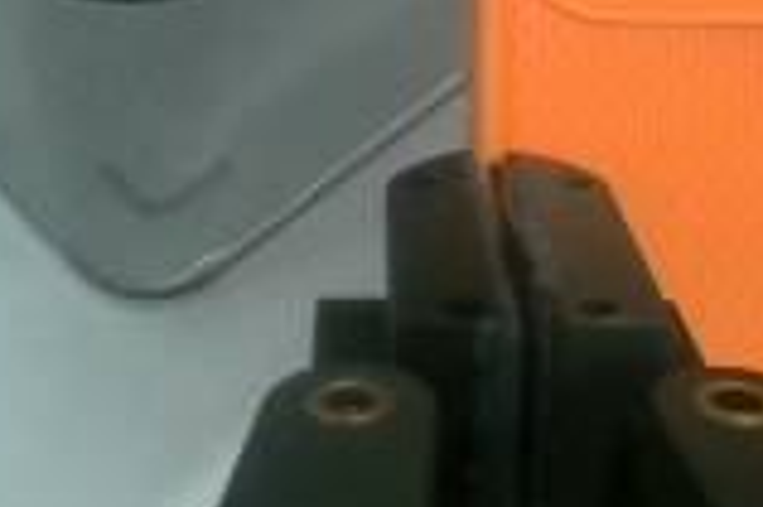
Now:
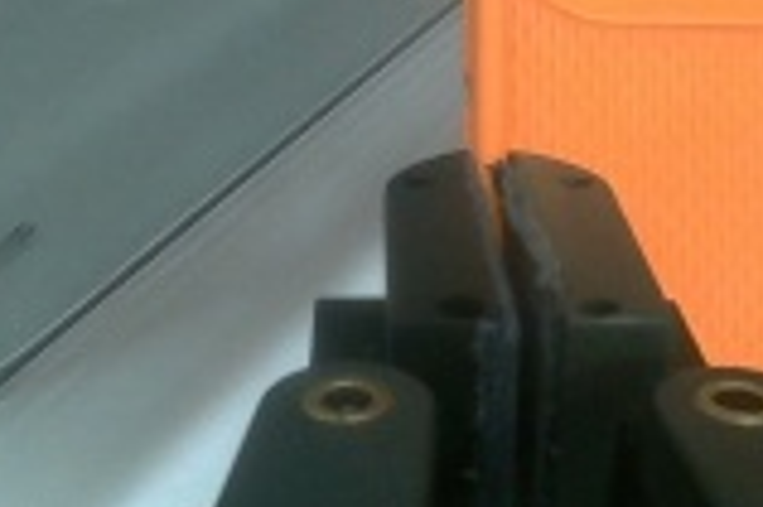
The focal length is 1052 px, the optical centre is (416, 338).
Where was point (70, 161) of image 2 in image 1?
[309, 101]
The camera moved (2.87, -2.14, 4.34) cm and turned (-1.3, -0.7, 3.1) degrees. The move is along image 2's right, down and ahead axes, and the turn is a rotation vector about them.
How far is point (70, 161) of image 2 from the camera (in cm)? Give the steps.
In image 1: (309, 101)
Lens distortion: small
Without the rotation = (309, 101) rotated by (1.3, 0.7, -3.1) degrees = (308, 82)
Parallax in x = 308 - 70 = 238 px
Pixels from centre = 308 - 416 = -108 px
Depth = (focal length × move right - pixels from centre × move ahead) / parallax = (1052 × 2.87 - (-108) × 4.34) / 238 = (3019.24 - (-468.72)) / 238 = 3487.96 / 238 = 14.7 cm
